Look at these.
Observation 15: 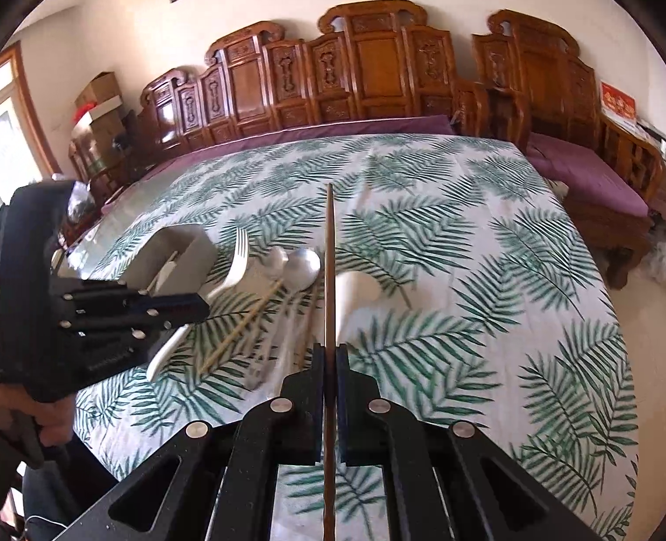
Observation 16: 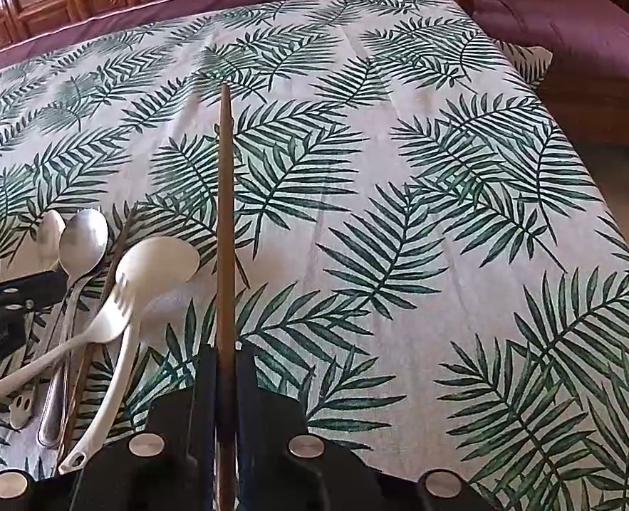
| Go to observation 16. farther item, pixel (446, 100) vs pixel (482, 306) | Pixel (446, 100) |
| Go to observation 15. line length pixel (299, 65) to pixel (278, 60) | 12.9 cm |
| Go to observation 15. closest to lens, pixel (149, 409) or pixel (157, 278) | Pixel (149, 409) |
